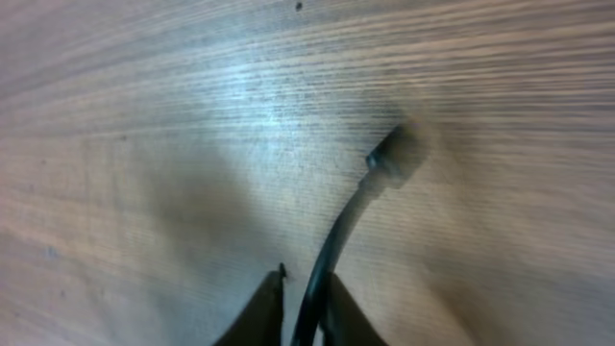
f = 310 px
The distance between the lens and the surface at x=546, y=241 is 10.6cm.
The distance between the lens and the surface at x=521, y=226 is 10.9cm.
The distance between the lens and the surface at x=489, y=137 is 11.1cm.
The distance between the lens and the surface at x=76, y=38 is 22.5cm.
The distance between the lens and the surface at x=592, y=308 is 10.2cm.
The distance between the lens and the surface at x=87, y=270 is 25.0cm.
